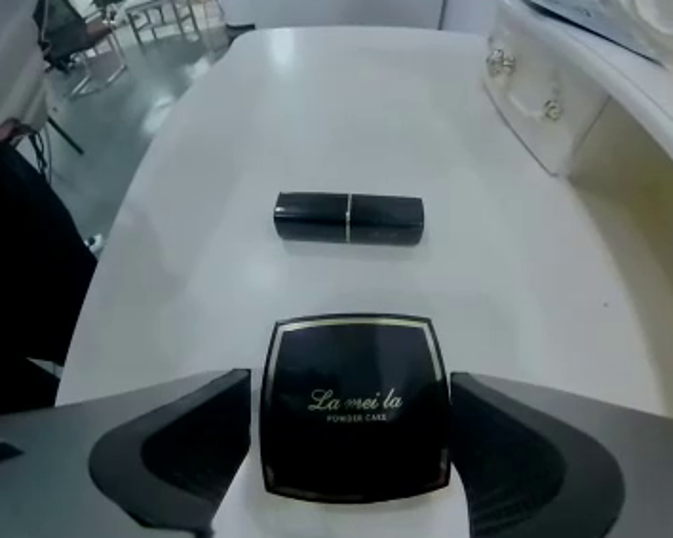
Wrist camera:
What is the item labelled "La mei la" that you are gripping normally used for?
It is normally used for carrying and applying pressed face powder.
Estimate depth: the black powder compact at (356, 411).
10 cm
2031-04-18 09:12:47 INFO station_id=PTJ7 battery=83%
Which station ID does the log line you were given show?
The log line shows station ID PTJ7.
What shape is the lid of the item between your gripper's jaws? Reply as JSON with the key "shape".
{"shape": "square with rounded corners"}
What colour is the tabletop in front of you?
White
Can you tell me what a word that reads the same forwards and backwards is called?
A palindrome
